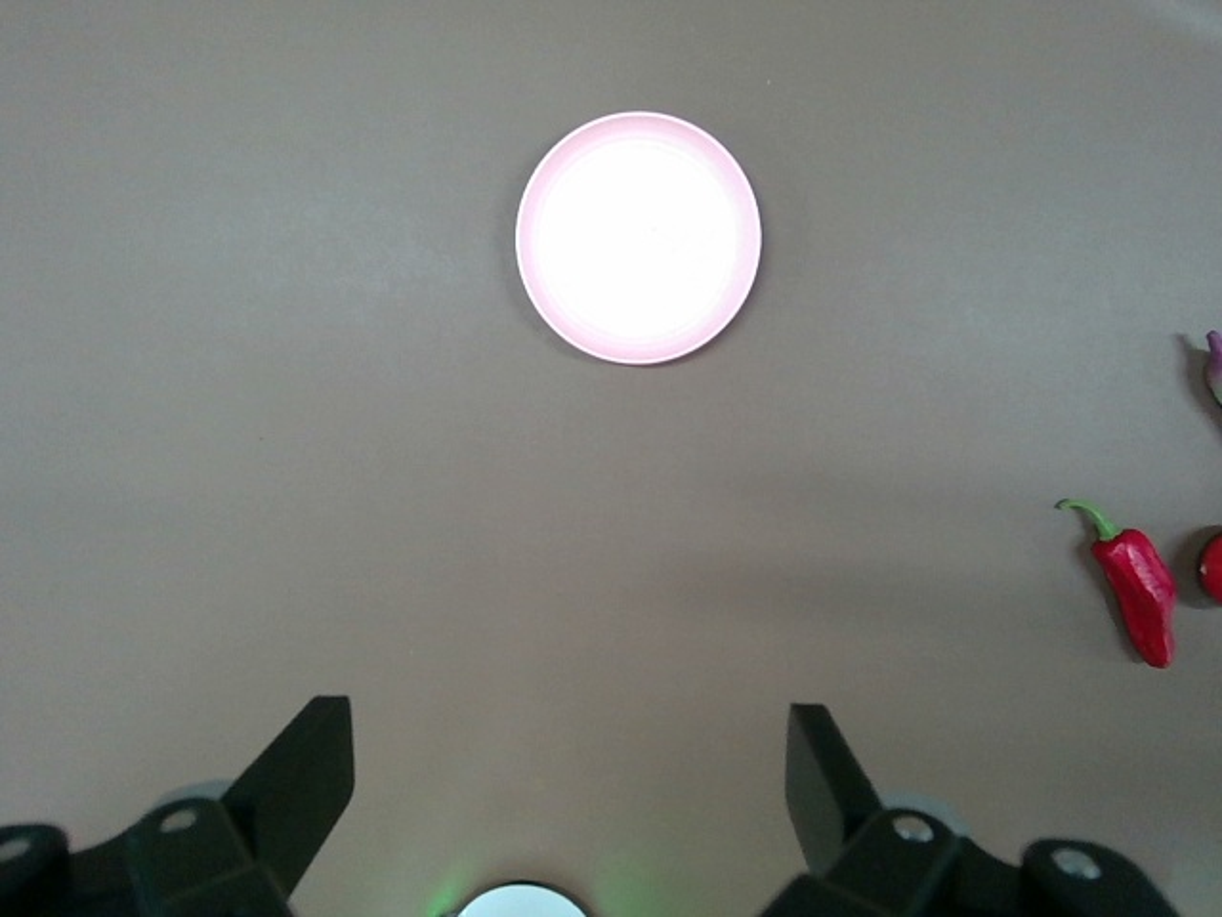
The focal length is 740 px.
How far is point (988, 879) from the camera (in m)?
0.101
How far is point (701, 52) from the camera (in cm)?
60.2
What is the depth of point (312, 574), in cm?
65.9
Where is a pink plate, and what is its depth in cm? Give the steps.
Pixel: (638, 218)
Edge pixels: (550, 325), (725, 151)
Apparent size = sqrt((725 - 550)**2 + (325 - 151)**2) = 247 px
Actual size ~ 19.8 cm
Distance from the camera = focal length * actual size / apparent size = 740 * 19.8 / 247 = 59.3 cm
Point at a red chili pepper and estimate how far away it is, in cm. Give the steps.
Pixel: (1142, 583)
Edge pixels: (1097, 509), (1173, 648)
Apparent size = sqrt((1173 - 1097)**2 + (648 - 509)**2) = 158 px
Actual size ~ 14.2 cm
Distance from the camera = focal length * actual size / apparent size = 740 * 14.2 / 158 = 66.5 cm
